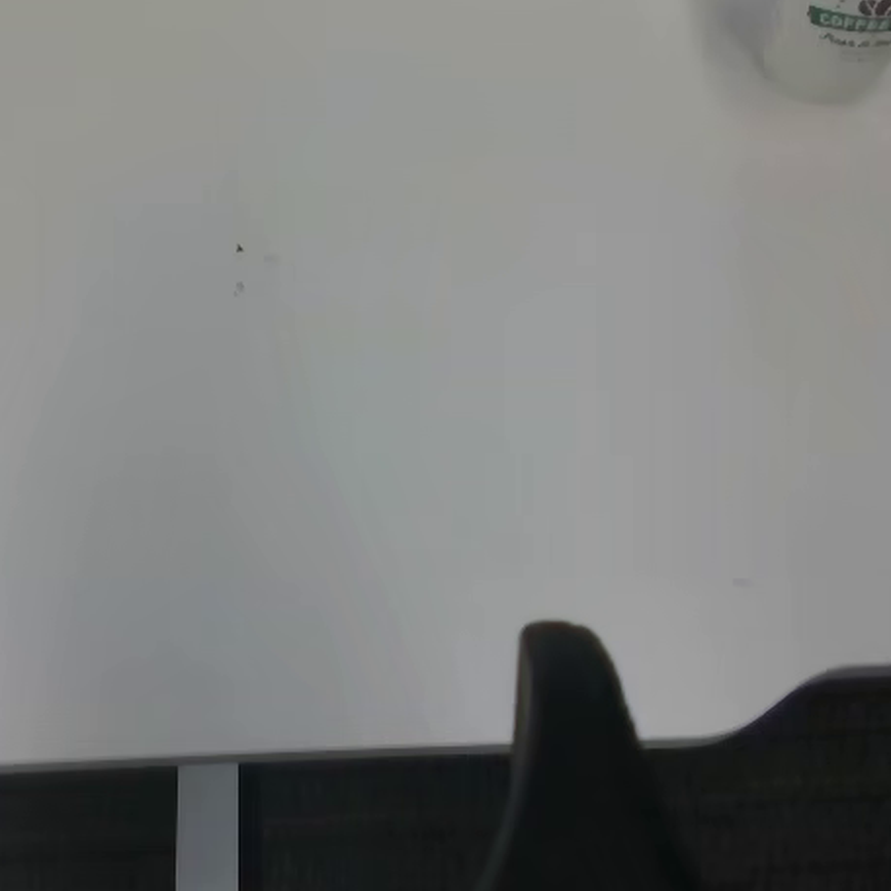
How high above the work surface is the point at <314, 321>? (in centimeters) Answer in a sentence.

It's 0.0 cm up.

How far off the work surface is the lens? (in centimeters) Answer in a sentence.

The camera is at 46.6 cm.

